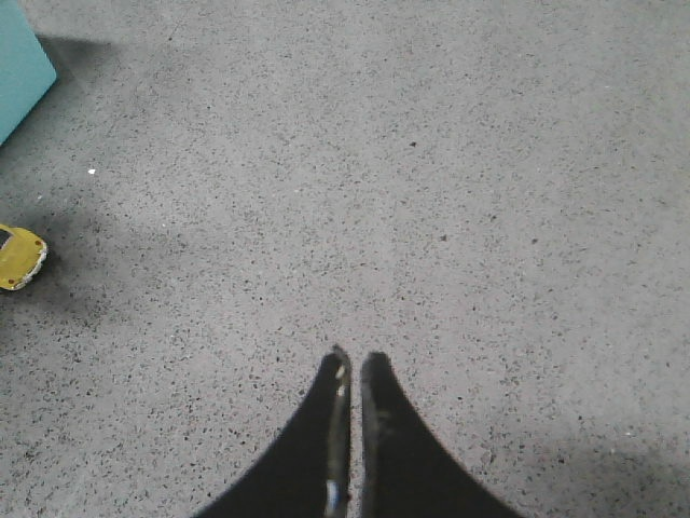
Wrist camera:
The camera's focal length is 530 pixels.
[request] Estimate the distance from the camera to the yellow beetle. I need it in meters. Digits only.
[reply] 0.382
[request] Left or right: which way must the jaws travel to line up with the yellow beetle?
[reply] left
